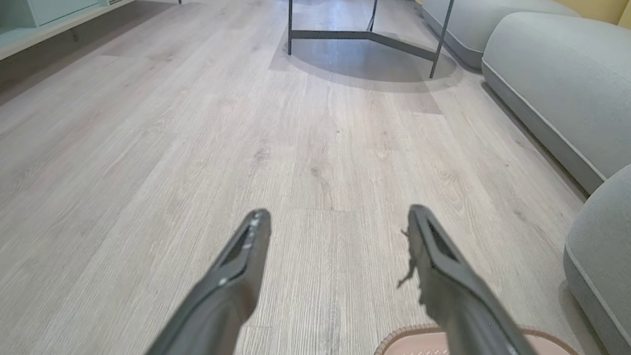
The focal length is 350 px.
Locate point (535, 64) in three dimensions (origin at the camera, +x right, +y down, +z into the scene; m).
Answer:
(0.811, -0.417, 1.195)

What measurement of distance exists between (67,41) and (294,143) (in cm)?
139.6

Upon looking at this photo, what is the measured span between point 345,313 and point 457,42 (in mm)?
1795

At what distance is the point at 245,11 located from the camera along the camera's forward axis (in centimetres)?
244.4

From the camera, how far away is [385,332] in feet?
1.981

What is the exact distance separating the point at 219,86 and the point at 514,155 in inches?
44.52

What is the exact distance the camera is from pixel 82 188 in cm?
88.8

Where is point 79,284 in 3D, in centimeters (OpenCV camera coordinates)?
(-43.7, 19.8, 67.6)

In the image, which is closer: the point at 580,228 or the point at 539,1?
the point at 580,228

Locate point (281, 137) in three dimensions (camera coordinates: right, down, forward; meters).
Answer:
(-0.107, -0.129, 1.120)

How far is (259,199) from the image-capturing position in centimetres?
87.6

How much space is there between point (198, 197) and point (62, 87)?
0.859 metres

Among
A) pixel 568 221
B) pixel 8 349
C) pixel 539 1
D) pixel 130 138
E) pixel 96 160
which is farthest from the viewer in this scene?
pixel 539 1

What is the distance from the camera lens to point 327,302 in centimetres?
65.2

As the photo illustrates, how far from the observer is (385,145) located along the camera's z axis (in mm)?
1123

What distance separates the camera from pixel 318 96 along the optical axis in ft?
4.577

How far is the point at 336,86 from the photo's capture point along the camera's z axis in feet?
4.906

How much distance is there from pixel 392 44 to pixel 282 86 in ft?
2.334

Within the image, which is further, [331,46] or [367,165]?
[331,46]

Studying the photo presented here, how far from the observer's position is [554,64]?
3.587 ft

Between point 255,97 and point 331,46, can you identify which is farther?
point 331,46

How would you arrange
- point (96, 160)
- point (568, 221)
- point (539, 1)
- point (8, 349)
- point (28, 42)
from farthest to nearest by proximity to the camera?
point (539, 1) > point (28, 42) > point (96, 160) > point (568, 221) > point (8, 349)

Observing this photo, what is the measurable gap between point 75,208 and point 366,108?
965 mm
